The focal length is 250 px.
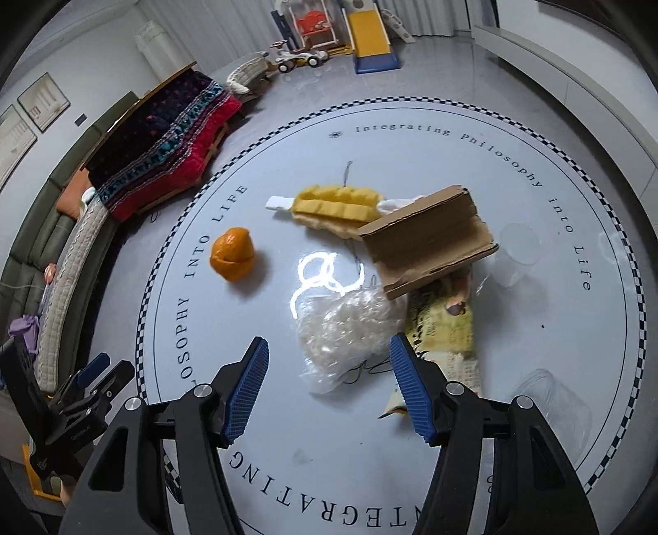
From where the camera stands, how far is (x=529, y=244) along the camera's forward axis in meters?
0.168

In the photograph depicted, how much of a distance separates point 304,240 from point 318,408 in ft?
0.639

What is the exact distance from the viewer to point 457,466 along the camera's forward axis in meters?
0.043

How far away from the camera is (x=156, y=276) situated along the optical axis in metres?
0.386

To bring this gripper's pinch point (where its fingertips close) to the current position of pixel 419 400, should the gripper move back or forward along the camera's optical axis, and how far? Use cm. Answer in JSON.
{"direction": "back", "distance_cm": 5.3}

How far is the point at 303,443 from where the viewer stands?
0.202 meters

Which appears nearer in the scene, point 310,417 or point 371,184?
point 310,417

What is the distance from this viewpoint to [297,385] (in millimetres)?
232

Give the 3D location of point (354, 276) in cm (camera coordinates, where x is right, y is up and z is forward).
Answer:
(2.7, 0.1, 26.7)

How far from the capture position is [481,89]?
41.80 inches

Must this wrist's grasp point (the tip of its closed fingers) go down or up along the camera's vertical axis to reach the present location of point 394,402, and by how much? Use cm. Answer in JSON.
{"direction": "down", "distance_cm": 5.7}

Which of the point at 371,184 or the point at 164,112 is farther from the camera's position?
the point at 164,112

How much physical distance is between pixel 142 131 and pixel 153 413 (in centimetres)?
143.9

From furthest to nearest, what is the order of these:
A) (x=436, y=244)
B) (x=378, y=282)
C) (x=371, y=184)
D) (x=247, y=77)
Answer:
(x=247, y=77)
(x=371, y=184)
(x=378, y=282)
(x=436, y=244)

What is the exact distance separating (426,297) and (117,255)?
2.088 metres

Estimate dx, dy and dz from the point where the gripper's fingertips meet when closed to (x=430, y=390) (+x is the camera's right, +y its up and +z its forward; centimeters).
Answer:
(3.4, -0.2, -5.4)

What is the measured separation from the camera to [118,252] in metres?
1.435

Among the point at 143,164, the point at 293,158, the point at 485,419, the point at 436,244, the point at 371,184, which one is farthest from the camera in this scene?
the point at 143,164

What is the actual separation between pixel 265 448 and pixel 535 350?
0.282 metres

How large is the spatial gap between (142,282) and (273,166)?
119.1cm

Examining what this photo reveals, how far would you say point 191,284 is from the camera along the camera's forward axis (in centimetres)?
34.3

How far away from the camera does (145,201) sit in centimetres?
131.0

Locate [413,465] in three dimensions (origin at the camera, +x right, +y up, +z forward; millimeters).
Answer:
(73, -163, 165)

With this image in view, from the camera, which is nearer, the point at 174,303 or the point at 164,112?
the point at 174,303

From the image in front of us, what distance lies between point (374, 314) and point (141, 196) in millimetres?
1741

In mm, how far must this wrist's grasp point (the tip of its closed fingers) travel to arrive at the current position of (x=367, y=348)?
75

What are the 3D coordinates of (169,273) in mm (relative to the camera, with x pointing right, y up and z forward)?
(-275, 8, 375)
